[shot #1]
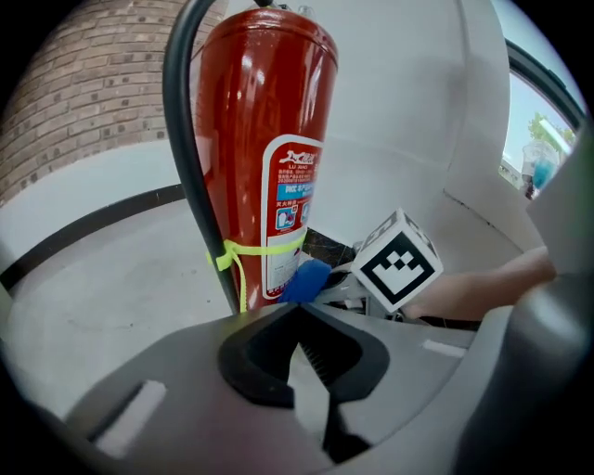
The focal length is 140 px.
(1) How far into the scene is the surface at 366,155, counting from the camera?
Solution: The surface at 366,155 has a depth from the camera of 10 inches.
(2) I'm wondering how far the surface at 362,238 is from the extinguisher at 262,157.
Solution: The segment joining the extinguisher at 262,157 and the surface at 362,238 has a length of 12 inches.
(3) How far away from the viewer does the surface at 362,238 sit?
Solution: The camera is separated from the surface at 362,238 by 13 inches.
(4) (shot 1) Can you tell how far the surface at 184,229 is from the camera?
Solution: Measured from the camera, the surface at 184,229 is 18 inches away.
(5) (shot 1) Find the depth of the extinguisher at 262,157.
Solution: Seen from the camera, the extinguisher at 262,157 lies at a depth of 3 inches.
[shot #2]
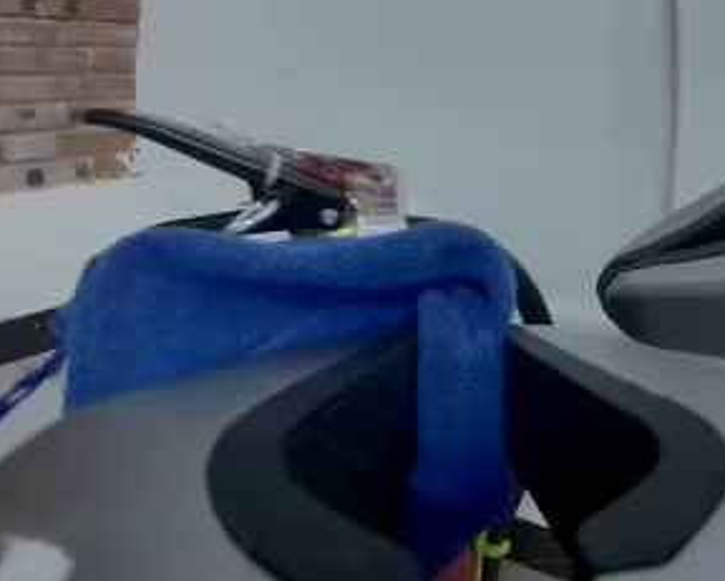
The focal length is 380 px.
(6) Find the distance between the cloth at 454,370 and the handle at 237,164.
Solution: Going straight from the cloth at 454,370 to the handle at 237,164 covers 4 inches.
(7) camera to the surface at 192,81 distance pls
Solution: The distance from the camera to the surface at 192,81 is 23 inches.
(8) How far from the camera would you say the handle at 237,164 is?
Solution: The z-distance from the camera to the handle at 237,164 is 5 inches.
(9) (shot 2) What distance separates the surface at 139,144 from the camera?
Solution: The distance from the camera to the surface at 139,144 comes out to 34 inches.
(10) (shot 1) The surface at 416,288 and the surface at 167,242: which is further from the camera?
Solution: When the surface at 416,288 and the surface at 167,242 are compared by camera distance, the farther is the surface at 167,242.
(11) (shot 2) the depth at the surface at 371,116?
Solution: Along the camera's viewing axis, the surface at 371,116 is 13 inches out.
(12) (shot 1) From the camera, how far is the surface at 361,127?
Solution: Seen from the camera, the surface at 361,127 lies at a depth of 9 inches.
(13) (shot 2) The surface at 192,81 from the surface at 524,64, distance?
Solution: A string stretched from the surface at 192,81 to the surface at 524,64 would measure 23 inches.
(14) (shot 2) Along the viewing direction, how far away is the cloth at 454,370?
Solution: The cloth at 454,370 sits 4 inches from the camera.
